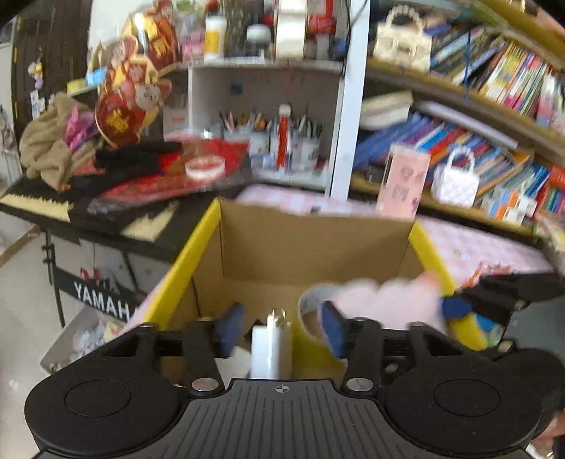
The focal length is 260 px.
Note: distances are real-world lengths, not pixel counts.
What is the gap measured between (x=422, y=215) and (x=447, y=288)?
439 millimetres

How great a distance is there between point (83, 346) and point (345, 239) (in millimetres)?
1170

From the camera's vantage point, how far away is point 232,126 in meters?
0.710

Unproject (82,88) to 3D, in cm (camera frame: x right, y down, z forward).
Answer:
(-74.0, -56.9, 62.4)

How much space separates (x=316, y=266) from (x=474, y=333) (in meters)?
0.204

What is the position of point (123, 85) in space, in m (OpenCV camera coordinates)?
(-0.398, -0.391, 0.476)

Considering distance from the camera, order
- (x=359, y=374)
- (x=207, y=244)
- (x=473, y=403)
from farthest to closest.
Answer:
1. (x=207, y=244)
2. (x=359, y=374)
3. (x=473, y=403)

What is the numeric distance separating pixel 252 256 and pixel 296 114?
582 mm

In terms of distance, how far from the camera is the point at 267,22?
1.672 feet

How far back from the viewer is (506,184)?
0.515m

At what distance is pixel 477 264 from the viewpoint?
417 millimetres

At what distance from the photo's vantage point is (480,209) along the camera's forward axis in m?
0.549

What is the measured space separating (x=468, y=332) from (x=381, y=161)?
521 mm

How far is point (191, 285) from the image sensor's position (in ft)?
0.726

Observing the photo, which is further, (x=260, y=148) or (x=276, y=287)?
(x=260, y=148)

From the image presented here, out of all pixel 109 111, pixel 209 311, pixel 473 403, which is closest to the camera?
pixel 473 403

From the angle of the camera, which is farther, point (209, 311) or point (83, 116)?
point (83, 116)

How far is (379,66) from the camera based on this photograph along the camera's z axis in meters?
0.426

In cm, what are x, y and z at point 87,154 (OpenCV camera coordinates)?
(-59.7, -27.2, 60.2)

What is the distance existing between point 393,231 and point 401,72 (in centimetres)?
38.0

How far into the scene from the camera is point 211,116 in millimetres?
686

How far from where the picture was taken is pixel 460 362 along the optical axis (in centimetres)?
6.0

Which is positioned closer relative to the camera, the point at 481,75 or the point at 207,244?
the point at 207,244
